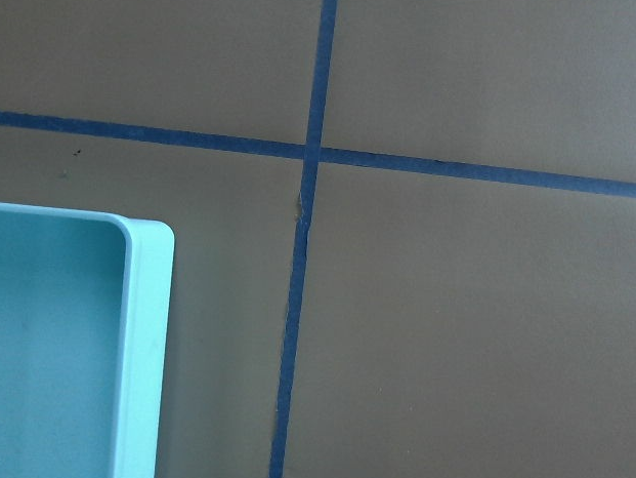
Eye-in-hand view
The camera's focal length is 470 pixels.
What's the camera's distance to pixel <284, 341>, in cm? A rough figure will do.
34 cm
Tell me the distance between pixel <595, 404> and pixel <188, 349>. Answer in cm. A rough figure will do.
30 cm
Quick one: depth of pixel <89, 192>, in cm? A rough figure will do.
33 cm
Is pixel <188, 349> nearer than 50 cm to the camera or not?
yes
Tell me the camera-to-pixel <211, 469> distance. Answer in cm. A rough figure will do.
34 cm
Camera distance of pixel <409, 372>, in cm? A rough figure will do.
34 cm
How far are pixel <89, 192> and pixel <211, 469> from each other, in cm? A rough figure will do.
22 cm
